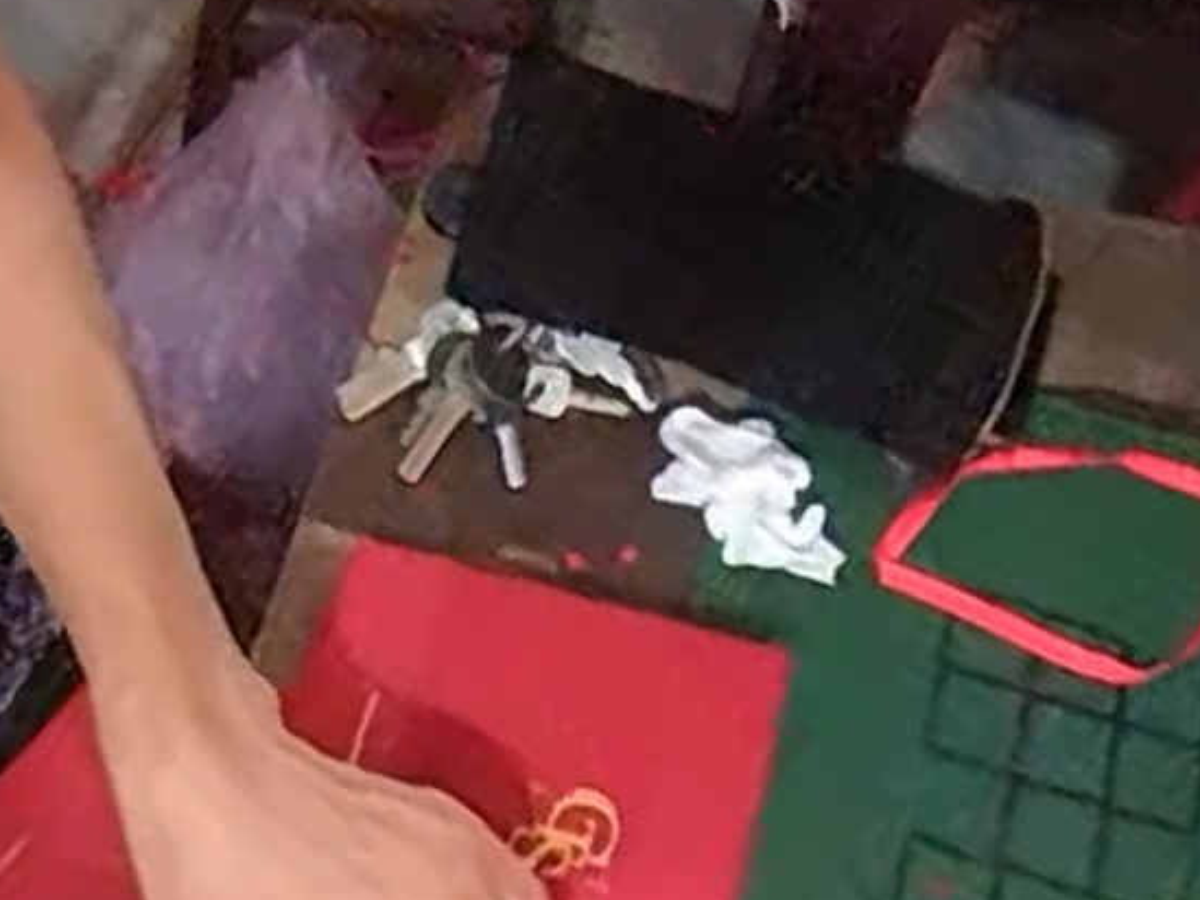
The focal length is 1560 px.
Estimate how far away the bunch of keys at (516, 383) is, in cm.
53.7
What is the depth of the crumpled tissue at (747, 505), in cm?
51.0
